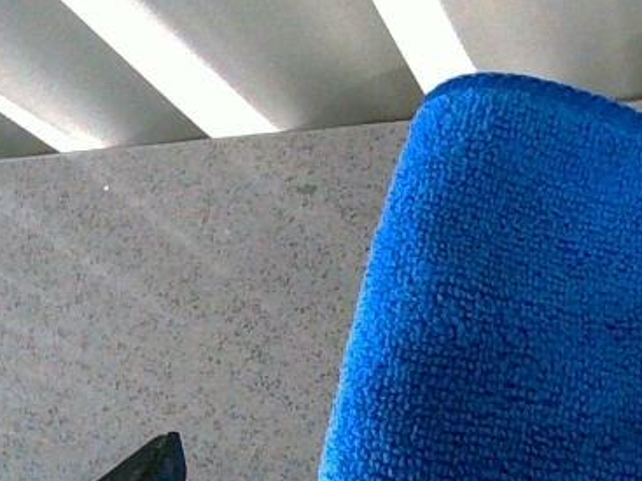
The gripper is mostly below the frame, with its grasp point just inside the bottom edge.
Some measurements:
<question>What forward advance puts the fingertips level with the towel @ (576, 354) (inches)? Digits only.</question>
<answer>1.3</answer>
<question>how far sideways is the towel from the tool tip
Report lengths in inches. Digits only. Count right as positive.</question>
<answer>+1.0</answer>
